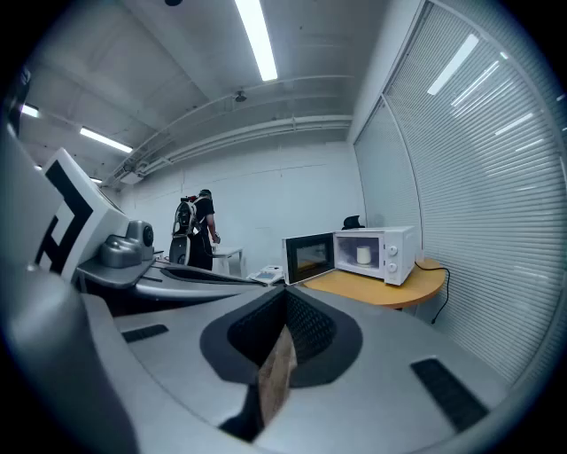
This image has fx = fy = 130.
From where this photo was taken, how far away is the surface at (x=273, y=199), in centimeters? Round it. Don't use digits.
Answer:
two hundred fifty-five centimetres
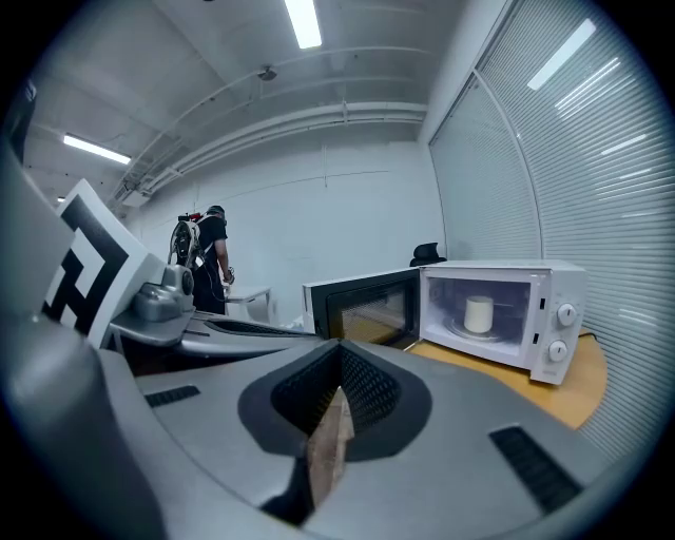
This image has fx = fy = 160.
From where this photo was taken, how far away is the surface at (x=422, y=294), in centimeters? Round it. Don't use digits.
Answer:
forty-seven centimetres
